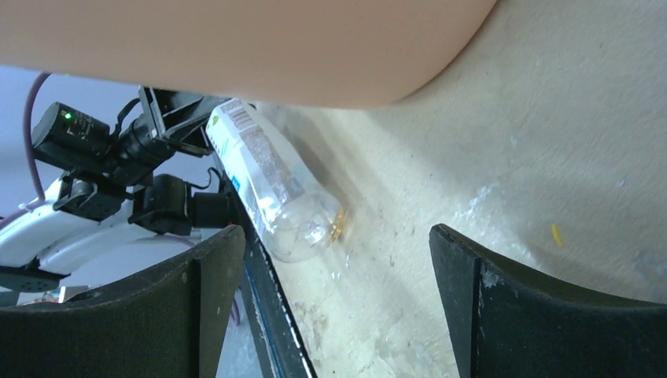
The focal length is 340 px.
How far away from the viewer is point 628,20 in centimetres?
11.9

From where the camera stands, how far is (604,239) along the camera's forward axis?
4.79 inches

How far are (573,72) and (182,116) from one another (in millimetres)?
354

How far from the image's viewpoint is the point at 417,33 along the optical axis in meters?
0.156

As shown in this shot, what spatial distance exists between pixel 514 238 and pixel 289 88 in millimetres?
131

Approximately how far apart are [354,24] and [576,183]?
0.110 meters

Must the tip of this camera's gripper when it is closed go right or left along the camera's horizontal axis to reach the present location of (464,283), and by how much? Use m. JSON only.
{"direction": "right", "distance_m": 0.041}

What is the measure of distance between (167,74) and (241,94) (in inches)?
1.61

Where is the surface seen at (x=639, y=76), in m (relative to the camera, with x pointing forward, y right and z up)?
(0.115, 0.103, 0.040)

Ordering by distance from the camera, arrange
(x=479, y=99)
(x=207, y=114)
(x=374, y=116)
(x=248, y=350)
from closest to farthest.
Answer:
1. (x=479, y=99)
2. (x=374, y=116)
3. (x=207, y=114)
4. (x=248, y=350)

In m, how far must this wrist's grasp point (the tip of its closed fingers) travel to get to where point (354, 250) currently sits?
0.123

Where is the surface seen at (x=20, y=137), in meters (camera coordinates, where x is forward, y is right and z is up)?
(0.642, -0.611, 0.107)

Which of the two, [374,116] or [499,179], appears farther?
[374,116]

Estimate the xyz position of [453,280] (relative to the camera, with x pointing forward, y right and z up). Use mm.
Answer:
(119, 40, -31)

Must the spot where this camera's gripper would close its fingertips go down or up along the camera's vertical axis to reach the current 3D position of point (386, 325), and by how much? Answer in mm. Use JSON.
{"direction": "down", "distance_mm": 73}

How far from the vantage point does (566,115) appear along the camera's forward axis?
5.31 inches

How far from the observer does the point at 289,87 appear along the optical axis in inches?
6.93

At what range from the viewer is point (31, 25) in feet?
0.364

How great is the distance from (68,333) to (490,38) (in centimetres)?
19.2

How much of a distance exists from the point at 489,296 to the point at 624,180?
7.3 centimetres

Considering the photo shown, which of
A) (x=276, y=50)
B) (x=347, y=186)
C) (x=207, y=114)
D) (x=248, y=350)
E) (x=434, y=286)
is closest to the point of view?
(x=276, y=50)

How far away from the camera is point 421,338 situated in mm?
199

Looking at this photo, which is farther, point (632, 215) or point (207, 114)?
point (207, 114)

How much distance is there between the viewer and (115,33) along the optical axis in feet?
0.395

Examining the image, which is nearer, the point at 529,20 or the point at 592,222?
the point at 592,222

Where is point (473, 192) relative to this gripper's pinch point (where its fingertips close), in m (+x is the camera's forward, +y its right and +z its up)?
(0.023, 0.069, 0.016)

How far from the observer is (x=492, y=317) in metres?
0.089
